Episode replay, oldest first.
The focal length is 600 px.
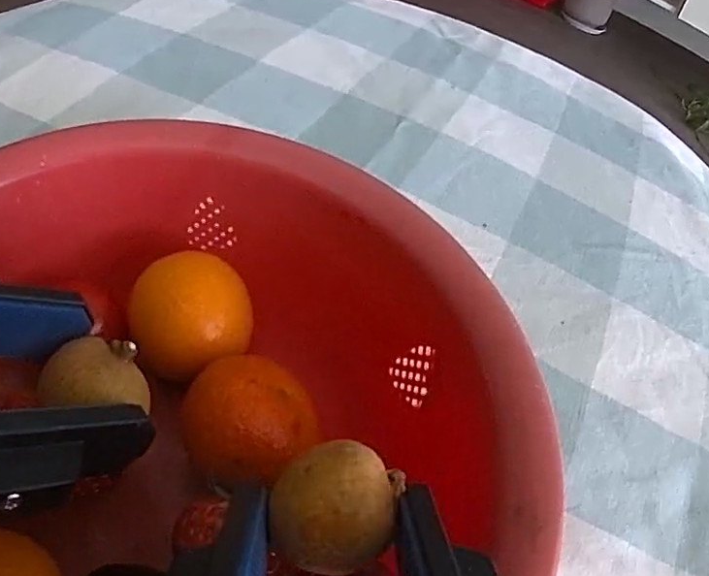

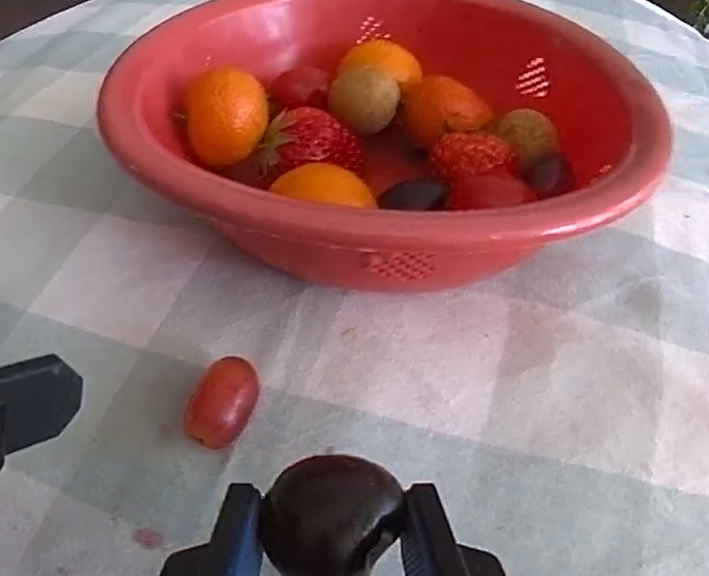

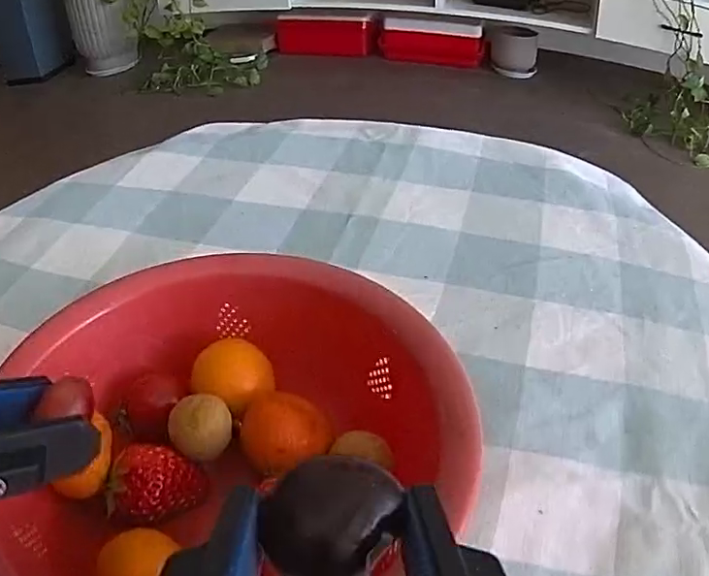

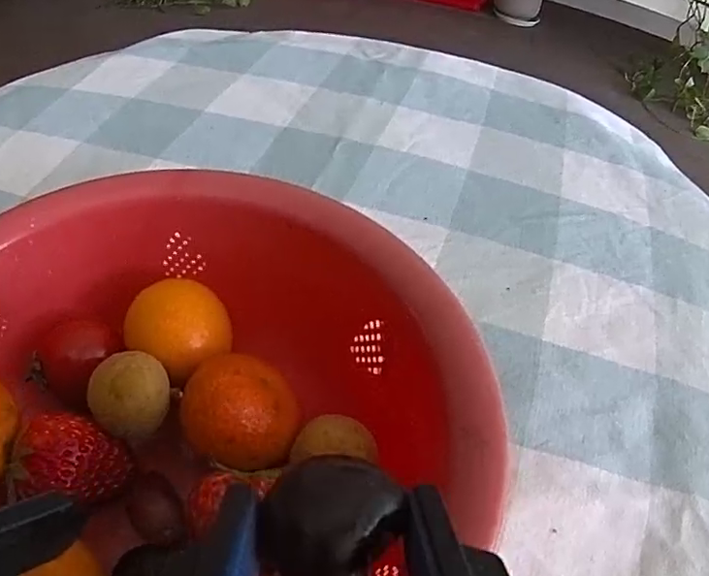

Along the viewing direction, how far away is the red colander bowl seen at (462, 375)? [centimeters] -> Maybe 15 cm.
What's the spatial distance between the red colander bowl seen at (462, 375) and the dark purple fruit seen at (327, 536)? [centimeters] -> About 7 cm, straight-line.
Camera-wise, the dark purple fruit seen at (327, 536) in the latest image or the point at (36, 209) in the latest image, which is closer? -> Closer: the dark purple fruit seen at (327, 536) in the latest image
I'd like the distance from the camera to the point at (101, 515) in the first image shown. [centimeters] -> About 15 cm from the camera.
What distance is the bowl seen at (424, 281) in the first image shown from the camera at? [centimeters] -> About 16 cm from the camera.
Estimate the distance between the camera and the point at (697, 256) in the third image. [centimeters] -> Roughly 37 cm from the viewpoint.
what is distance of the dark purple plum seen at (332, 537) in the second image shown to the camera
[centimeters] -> I'd say 10 cm.
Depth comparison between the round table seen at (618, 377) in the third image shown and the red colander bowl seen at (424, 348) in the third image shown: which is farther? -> The round table, by depth.
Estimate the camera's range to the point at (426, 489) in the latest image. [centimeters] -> That's 11 cm.
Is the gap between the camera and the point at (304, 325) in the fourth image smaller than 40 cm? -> yes
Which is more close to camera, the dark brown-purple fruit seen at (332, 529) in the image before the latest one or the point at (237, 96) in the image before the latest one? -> Going with the dark brown-purple fruit seen at (332, 529) in the image before the latest one.
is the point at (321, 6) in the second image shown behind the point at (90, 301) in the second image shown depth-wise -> yes
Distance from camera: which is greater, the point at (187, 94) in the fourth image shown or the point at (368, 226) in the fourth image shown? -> The point at (187, 94) in the fourth image shown.
